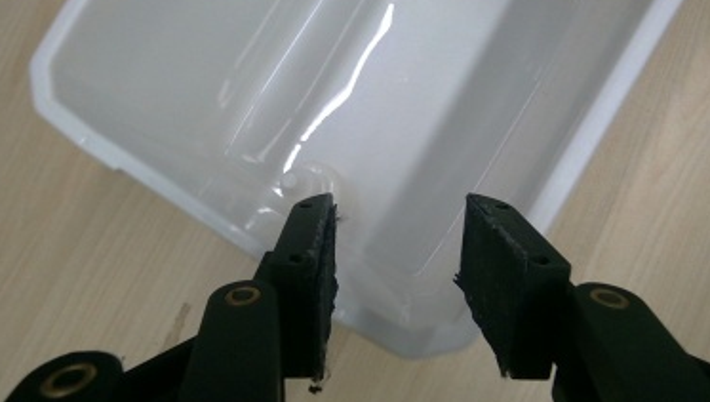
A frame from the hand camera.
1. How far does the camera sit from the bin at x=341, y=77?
26.4cm.
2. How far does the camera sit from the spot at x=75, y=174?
28.4cm.
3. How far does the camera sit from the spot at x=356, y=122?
26.0cm.
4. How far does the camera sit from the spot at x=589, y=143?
11.8cm.
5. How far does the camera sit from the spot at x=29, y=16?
31.1cm.
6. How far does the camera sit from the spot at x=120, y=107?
18.0cm.
